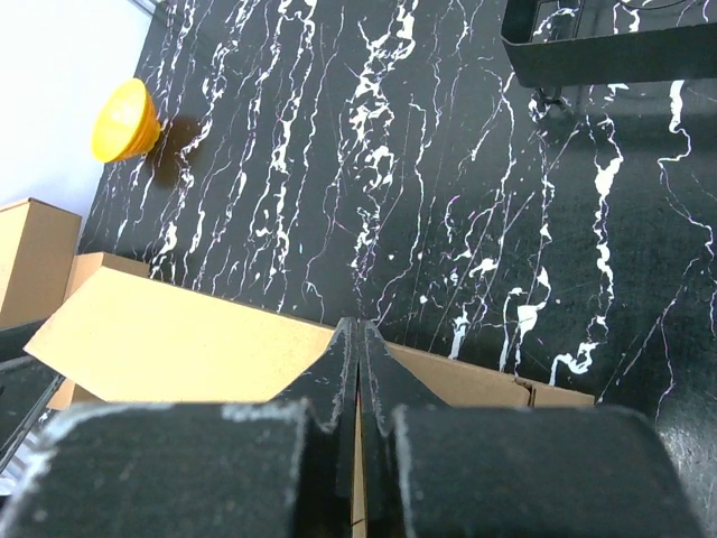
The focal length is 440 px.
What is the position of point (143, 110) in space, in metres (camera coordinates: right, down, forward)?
(-0.289, -0.215, 0.573)

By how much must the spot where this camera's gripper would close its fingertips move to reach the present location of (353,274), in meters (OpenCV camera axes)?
(-0.007, -0.019, 0.240)

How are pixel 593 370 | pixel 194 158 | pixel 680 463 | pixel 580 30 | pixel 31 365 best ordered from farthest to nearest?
1. pixel 194 158
2. pixel 580 30
3. pixel 593 370
4. pixel 31 365
5. pixel 680 463

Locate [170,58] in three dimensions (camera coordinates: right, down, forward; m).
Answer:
(-0.297, -0.333, 0.672)

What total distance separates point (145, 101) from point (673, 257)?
0.609 metres

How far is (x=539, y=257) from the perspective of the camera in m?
0.308

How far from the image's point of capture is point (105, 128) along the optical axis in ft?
2.074

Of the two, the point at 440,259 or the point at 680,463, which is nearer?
the point at 680,463

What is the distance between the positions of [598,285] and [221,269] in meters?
0.371

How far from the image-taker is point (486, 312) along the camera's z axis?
12.52 inches

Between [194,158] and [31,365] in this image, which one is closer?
[31,365]

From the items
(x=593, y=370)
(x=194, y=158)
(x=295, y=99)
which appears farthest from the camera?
(x=194, y=158)

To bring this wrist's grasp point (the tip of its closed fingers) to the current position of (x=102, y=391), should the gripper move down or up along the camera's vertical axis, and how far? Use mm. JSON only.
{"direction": "down", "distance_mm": 35}

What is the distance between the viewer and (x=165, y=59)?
680mm

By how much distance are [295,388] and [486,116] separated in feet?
1.078

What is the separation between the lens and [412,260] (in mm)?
361

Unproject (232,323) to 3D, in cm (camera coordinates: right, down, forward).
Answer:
(-5.8, 2.2, 19.5)

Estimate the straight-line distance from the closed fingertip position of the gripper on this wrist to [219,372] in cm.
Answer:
6.8

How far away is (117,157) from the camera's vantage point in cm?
58.6

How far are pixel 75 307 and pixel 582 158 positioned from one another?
0.341 meters

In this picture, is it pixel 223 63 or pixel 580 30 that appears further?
pixel 223 63

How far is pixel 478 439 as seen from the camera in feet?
0.109

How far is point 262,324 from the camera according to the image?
0.612 feet

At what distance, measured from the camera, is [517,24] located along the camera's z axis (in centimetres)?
30.2

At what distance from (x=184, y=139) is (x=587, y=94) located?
49.5 centimetres

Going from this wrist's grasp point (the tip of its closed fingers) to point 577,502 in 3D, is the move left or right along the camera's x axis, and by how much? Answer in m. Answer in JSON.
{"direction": "right", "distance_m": 0.016}

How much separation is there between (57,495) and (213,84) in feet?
2.116
